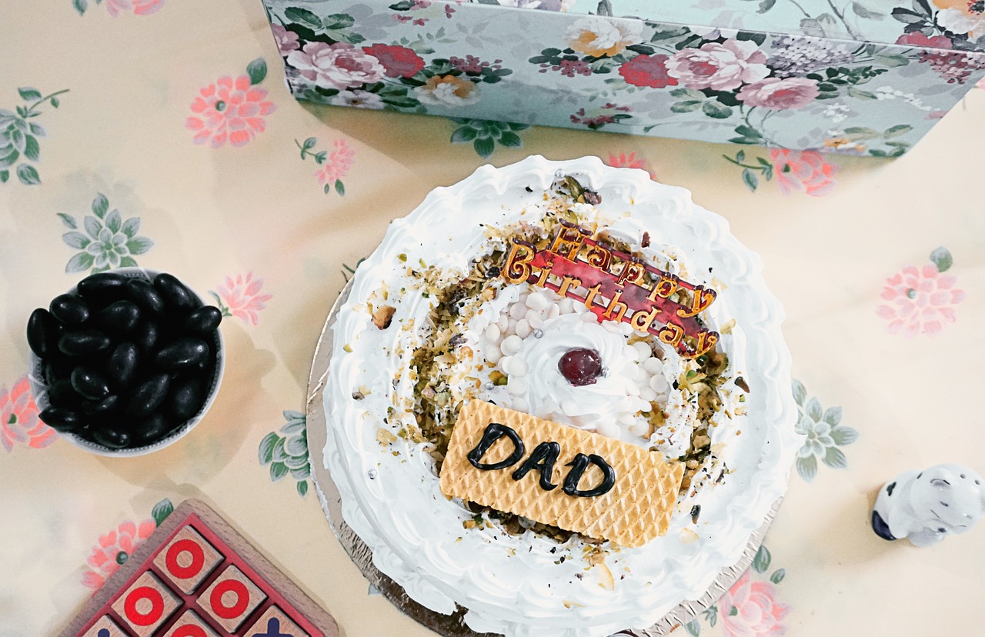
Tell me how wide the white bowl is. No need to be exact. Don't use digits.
Eighty-three millimetres
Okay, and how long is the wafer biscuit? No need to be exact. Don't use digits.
Ninety millimetres
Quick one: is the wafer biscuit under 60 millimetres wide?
Yes
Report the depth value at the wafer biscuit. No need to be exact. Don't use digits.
Three hundred sixty-four millimetres
